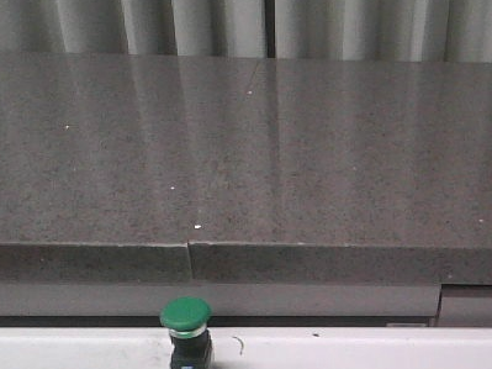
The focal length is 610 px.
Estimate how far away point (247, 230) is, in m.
0.544
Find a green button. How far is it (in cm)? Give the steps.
Position in the image: (185, 314)
Endpoints: (160, 314), (210, 314)
Span in the image = 210 − 160 = 50 px
True span ≈ 3.7 cm
Depth = focal length × true span ÷ span in the image = 610 × 3.7 ÷ 50 = 45.1 cm
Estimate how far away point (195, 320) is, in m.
0.465
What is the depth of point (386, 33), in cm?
106.6
